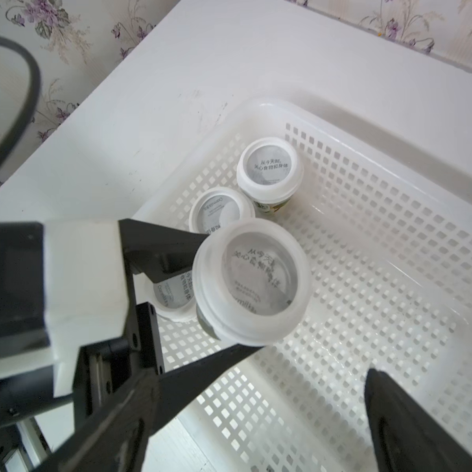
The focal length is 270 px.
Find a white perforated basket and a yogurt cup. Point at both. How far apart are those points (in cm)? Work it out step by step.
White perforated basket: at (442, 302), depth: about 28.5 cm
Yogurt cup: at (269, 168), depth: about 28.5 cm
Offset in the image plane: about 23.0 cm
Depth offset = 28.5 - 28.5 = 0.0 cm
Distance = sqrt(offset in the image plane^2 + depth offset^2) = sqrt(23.0^2 + 0.0^2) = 23.0 cm
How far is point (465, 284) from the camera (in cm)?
26.4
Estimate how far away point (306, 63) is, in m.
0.432
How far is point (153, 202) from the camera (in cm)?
27.7
